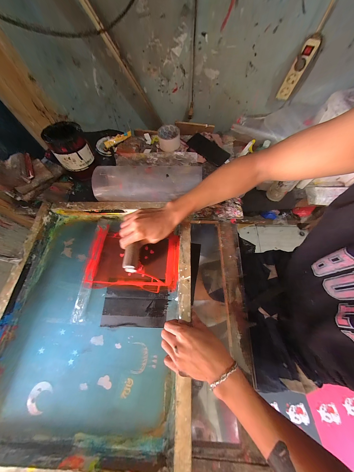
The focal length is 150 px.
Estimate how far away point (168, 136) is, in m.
0.538
